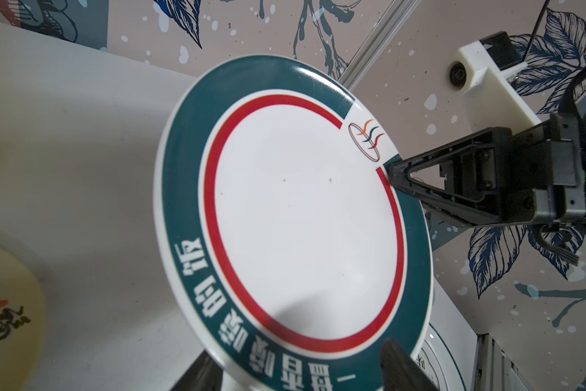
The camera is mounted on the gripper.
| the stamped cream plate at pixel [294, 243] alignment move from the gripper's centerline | 2 mm left; 11 mm up. |
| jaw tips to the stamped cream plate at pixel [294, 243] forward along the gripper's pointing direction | 53 mm. |
